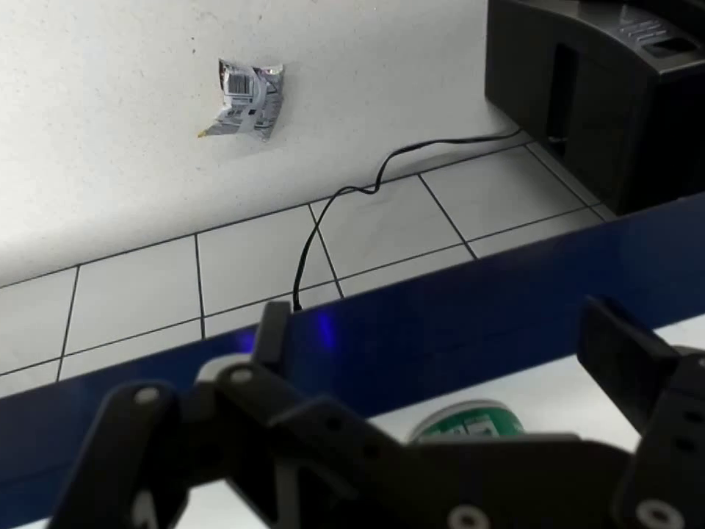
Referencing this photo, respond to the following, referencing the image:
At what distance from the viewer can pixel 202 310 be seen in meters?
0.781

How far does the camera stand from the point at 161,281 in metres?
0.838

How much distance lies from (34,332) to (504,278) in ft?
2.500

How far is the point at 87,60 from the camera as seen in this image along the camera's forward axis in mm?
699

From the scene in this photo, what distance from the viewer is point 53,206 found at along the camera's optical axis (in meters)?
0.816

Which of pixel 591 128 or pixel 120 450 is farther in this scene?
pixel 591 128

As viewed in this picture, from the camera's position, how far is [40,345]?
76.9cm

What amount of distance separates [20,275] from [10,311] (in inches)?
2.79

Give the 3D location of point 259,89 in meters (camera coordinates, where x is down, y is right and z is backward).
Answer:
(-0.243, -0.129, -0.737)

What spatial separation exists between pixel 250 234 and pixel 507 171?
17.85 inches

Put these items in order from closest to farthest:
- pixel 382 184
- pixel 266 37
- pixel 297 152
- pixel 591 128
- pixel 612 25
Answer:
pixel 612 25
pixel 591 128
pixel 266 37
pixel 297 152
pixel 382 184

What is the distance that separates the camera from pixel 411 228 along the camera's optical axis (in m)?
0.854

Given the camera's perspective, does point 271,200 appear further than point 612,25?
Yes

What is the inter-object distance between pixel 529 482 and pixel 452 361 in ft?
0.535

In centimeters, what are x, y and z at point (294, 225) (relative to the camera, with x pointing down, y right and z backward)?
(-6.6, -9.9, -89.9)

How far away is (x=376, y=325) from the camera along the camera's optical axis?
26.9 cm

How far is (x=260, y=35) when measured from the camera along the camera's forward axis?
0.739m
